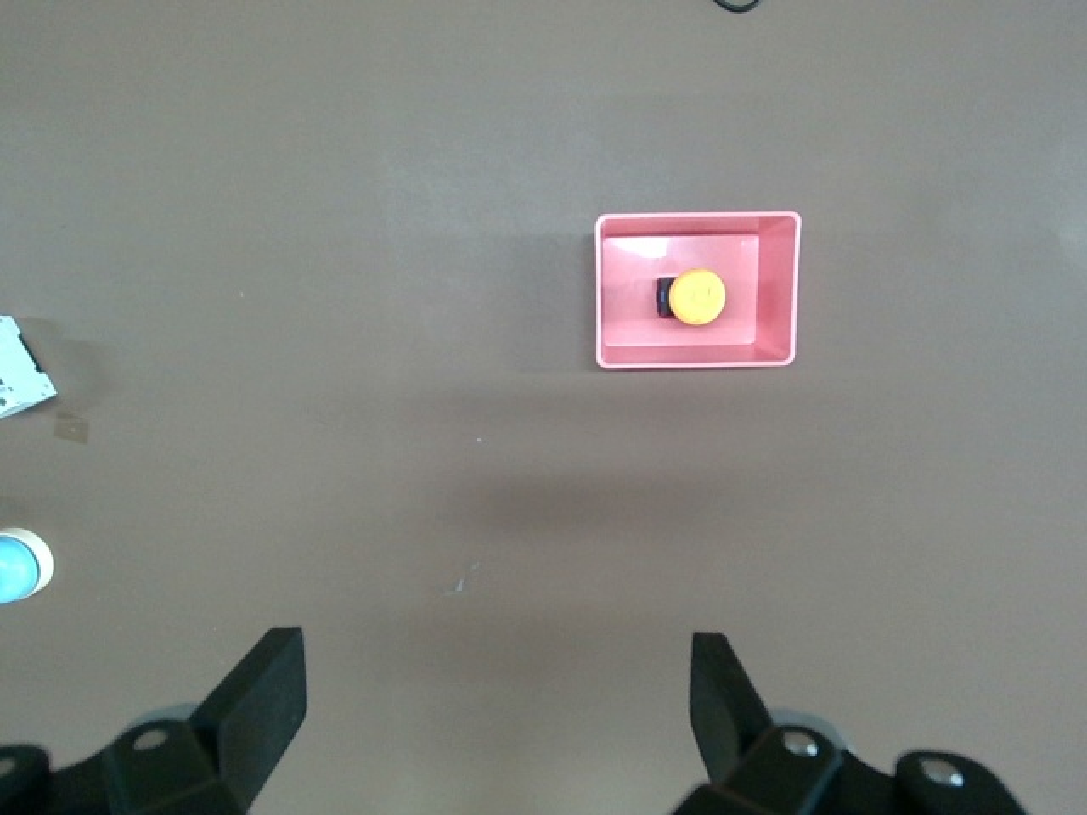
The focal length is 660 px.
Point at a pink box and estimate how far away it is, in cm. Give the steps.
Pixel: (753, 247)
Edge pixels: (597, 289), (795, 289)
Span in pixels = 795 - 597 = 198 px
True span ≈ 15.3 cm
Depth = focal length × true span / span in pixels = 660 × 15.3 / 198 = 51.0 cm
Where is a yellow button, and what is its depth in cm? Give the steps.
Pixel: (697, 296)
Edge pixels: (670, 297), (726, 297)
Span in pixels = 726 - 670 = 56 px
True span ≈ 3.9 cm
Depth = focal length × true span / span in pixels = 660 × 3.9 / 56 = 46.0 cm
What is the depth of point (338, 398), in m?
0.558
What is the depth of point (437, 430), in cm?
56.2
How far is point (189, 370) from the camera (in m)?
0.555
